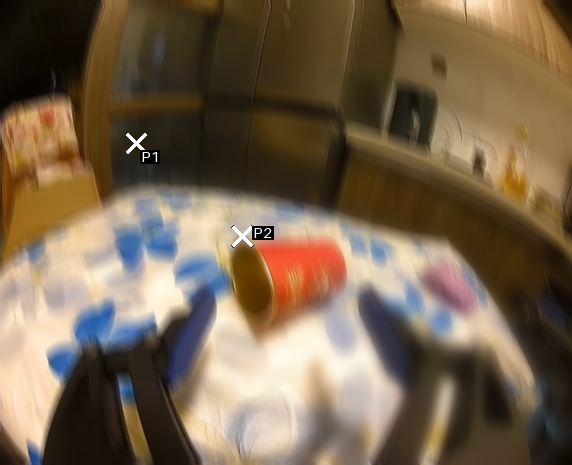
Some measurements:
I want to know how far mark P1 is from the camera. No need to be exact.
about 84cm
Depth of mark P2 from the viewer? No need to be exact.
about 29cm
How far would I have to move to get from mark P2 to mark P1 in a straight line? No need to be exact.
about 96cm
